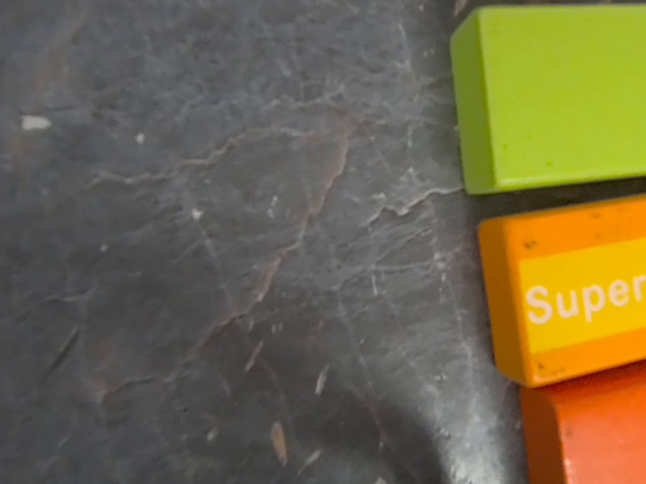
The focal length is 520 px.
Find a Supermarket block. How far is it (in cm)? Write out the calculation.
Location: (625, 281)
Opposite edges: (619, 199), (644, 357)
Size in the image = sqrt((644 - 619)**2 + (357 - 199)**2) = 160 px
True size ~ 2.8 cm
Distance = focal length * true size / size in the image = 520 * 2.8 / 160 = 9.1 cm
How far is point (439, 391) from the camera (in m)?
0.104
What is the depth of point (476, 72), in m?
0.094
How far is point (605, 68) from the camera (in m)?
0.097
